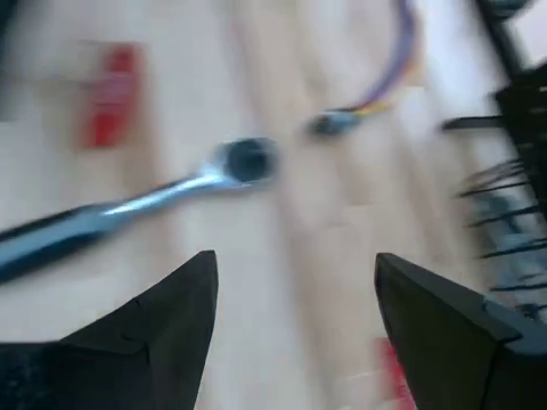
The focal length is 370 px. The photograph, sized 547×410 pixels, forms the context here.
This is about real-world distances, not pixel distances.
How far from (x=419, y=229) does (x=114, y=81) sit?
26.2 centimetres

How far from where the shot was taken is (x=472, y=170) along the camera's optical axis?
1.204ft

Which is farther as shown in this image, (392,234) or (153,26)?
(392,234)

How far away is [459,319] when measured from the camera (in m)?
0.07

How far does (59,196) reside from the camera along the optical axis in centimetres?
21.3

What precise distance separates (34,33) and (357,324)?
29.5 centimetres

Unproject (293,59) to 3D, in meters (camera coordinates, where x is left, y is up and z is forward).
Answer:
(-0.017, 0.125, 0.317)

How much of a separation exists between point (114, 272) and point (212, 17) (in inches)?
8.38

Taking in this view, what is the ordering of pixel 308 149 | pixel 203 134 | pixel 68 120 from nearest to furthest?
pixel 68 120 → pixel 203 134 → pixel 308 149

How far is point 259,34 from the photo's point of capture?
1.016 ft

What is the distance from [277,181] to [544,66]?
0.853 ft

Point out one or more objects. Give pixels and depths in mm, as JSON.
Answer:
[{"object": "wrench", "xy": [100, 222], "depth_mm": 199}]

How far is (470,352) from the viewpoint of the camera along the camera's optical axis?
0.07m

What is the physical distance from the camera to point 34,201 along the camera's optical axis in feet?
0.68

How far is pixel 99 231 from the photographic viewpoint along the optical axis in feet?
0.65

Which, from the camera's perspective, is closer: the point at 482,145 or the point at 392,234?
the point at 392,234

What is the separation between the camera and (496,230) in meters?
0.34

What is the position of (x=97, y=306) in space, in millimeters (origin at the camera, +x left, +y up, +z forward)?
(99, -57, 204)
